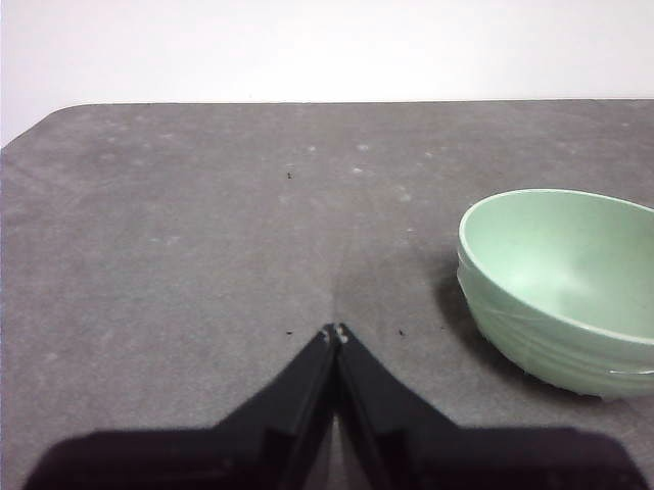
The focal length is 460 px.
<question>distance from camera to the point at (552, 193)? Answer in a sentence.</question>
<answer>The camera is 0.321 m from the point at (552, 193).</answer>
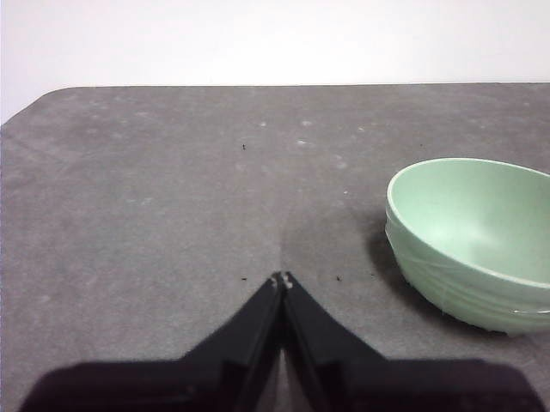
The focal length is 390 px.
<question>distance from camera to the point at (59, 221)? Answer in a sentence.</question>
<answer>The camera is 0.368 m from the point at (59, 221).</answer>
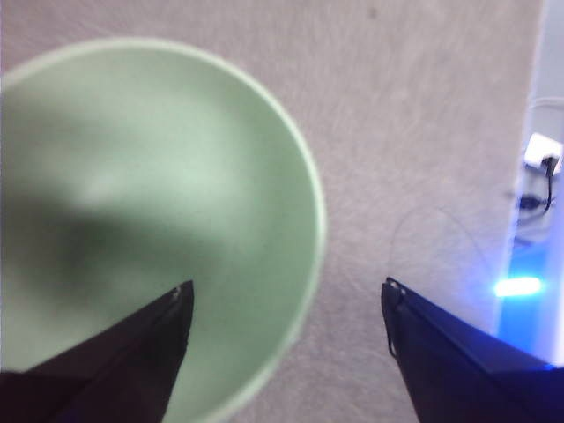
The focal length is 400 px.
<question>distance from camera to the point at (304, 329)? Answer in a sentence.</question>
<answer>The camera is 0.258 m from the point at (304, 329).</answer>
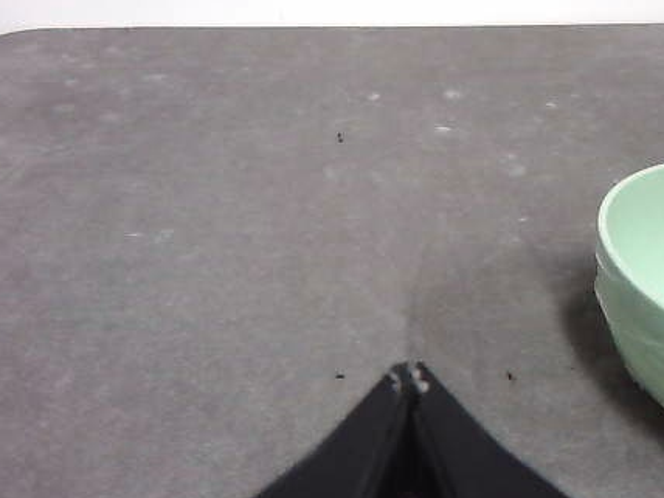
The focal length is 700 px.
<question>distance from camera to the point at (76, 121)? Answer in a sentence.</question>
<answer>The camera is 0.552 m from the point at (76, 121).</answer>
